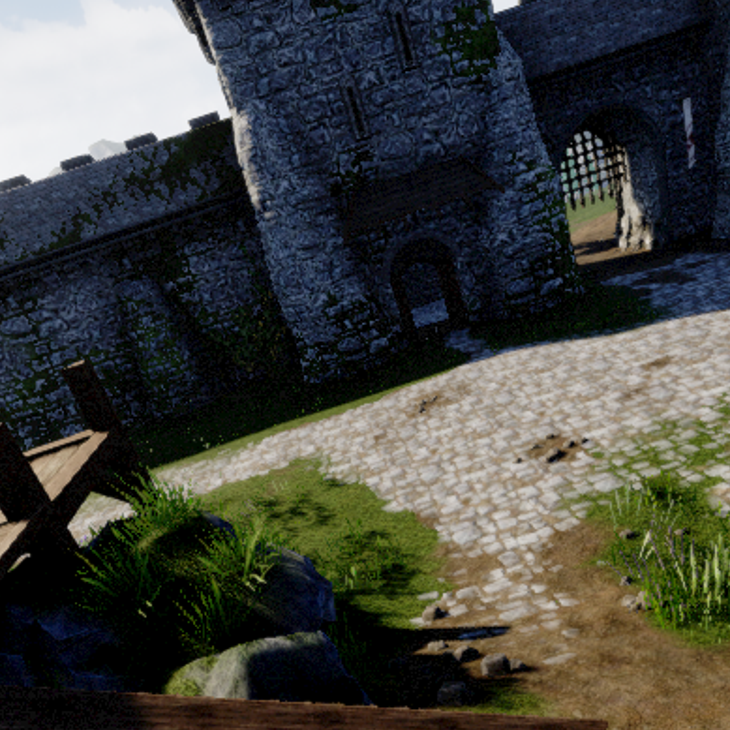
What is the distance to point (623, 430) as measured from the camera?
12.4 m

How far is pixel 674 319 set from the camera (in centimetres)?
1803

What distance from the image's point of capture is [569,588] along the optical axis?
817 centimetres

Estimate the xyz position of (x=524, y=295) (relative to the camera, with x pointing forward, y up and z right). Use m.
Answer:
(24.64, 2.66, 6.49)

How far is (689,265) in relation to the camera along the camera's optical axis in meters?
24.3

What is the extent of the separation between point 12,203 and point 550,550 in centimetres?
2453

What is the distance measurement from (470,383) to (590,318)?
6.58 meters

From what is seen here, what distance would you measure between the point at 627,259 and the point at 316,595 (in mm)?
28579

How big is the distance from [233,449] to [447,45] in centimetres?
1620

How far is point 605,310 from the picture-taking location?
22065 millimetres

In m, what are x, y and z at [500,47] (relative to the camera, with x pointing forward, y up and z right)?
(23.54, 11.36, 5.00)

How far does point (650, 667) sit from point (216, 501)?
12094 millimetres

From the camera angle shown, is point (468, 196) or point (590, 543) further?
point (468, 196)

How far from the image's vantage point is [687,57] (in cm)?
2747

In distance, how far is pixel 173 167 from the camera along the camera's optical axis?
83.0 ft

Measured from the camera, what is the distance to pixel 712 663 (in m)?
5.33

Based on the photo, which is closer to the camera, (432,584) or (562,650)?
(562,650)

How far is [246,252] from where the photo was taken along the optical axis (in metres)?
26.8

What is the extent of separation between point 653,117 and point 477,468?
884 inches

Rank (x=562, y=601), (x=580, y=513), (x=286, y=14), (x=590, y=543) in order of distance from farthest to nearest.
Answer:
(x=286, y=14) > (x=580, y=513) > (x=590, y=543) > (x=562, y=601)

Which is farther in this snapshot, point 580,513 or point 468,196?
point 468,196

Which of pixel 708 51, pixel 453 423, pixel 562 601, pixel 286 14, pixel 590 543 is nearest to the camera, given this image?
pixel 562 601

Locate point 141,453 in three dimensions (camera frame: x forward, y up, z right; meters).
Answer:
(21.95, -3.33, -8.11)
